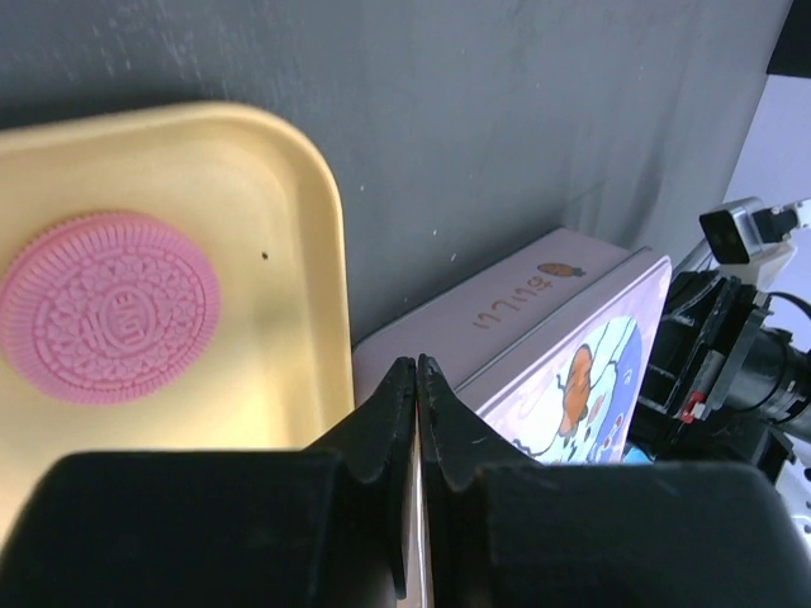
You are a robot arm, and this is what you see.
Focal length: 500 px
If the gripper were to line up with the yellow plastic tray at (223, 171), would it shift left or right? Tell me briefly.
From what I can see, left.
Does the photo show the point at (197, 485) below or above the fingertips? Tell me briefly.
In the photo, the point at (197, 485) is below the fingertips.
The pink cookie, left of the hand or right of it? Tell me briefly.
That's left.
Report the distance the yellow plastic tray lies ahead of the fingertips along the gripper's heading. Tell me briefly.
0.6 inches or so.
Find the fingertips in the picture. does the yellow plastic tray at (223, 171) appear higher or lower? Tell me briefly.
In the picture, the yellow plastic tray at (223, 171) appears higher than the fingertips.
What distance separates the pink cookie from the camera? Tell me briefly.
It's roughly 4.1 inches from the lens.
